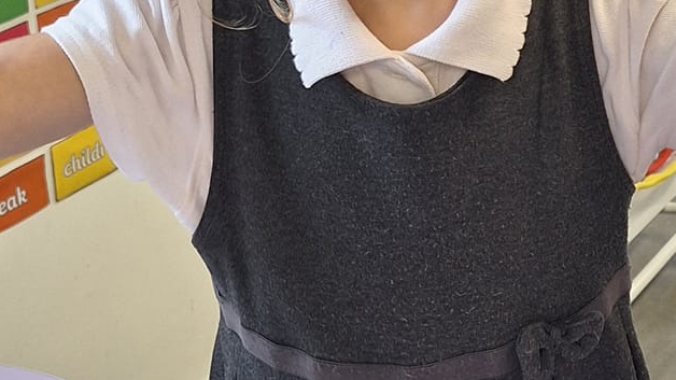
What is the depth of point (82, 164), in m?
1.676
